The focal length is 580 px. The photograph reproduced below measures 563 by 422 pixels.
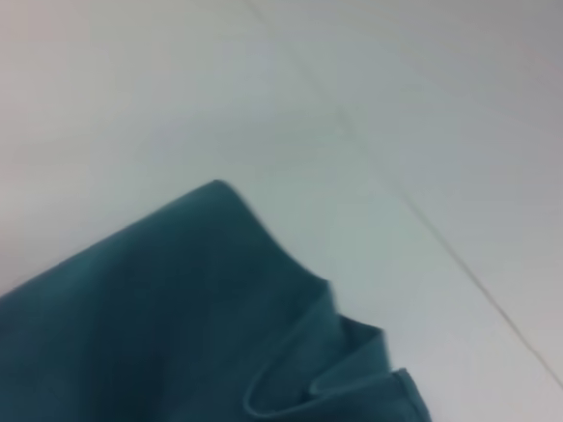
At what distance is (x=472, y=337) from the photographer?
1.124 feet

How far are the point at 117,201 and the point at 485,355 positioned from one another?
0.736 ft

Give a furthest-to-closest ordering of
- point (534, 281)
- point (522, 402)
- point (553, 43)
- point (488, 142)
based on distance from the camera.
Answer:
point (553, 43)
point (488, 142)
point (534, 281)
point (522, 402)

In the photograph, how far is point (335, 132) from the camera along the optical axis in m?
0.43

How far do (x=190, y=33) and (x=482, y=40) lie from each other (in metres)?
0.33

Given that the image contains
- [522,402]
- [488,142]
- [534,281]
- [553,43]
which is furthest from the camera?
[553,43]

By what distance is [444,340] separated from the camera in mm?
333

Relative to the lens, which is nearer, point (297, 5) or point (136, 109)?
point (136, 109)

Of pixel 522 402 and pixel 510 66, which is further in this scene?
pixel 510 66

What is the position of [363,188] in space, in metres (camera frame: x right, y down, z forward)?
(0.056, -0.015, 0.397)

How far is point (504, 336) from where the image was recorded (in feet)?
1.16

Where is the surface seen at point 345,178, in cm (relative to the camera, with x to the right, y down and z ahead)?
(4.3, -2.2, 39.7)

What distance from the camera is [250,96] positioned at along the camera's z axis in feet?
1.38

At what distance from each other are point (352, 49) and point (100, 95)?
23.9 cm

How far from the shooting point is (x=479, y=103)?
20.86 inches

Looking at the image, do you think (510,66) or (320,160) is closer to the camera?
(320,160)

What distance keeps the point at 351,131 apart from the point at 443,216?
0.09 metres

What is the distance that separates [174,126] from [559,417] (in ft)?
0.93

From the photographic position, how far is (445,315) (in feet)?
1.14

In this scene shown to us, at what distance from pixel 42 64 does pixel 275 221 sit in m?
0.18

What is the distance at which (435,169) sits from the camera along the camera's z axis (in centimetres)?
44.0

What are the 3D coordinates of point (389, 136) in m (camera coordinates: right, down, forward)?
(0.083, -0.057, 0.448)

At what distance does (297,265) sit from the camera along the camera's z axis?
323mm
